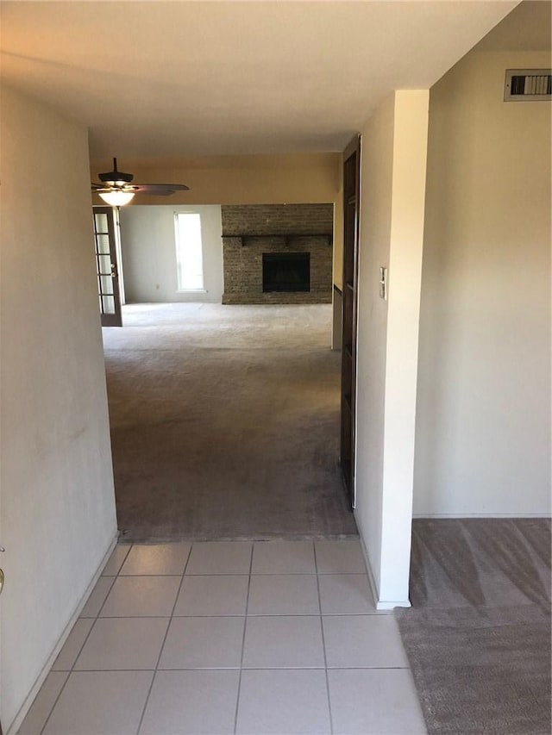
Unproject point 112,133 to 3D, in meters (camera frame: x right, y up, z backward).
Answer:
(-0.76, 1.09, -2.60)

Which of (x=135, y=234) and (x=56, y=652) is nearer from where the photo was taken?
(x=56, y=652)

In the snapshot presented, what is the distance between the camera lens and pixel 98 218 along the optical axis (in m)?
9.18

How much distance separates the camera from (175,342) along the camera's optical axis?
826 centimetres

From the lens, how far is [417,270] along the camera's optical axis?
209 cm

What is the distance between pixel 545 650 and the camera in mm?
2070

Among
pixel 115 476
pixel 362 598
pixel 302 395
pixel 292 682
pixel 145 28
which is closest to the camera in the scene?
pixel 145 28

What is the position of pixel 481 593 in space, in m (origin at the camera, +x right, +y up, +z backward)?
(0.88, -0.97, -2.40)

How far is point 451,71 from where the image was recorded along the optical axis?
2.62 meters

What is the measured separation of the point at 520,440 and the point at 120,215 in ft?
36.4

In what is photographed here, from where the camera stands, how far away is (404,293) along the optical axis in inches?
82.7

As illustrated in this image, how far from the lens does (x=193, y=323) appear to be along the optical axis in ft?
32.7

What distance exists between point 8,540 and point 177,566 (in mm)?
1052

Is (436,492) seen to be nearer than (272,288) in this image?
Yes

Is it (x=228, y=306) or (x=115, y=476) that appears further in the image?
(x=228, y=306)

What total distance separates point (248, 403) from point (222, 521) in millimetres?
2172

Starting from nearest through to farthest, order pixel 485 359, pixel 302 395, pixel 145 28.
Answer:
pixel 145 28
pixel 485 359
pixel 302 395

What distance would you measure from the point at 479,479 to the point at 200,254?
1060 cm

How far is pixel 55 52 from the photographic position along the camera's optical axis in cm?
149

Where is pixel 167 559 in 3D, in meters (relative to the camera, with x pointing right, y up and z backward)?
(-0.53, -0.94, -2.73)

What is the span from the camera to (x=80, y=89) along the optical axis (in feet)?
6.08

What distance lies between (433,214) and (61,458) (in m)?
2.05

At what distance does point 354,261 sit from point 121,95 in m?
1.44
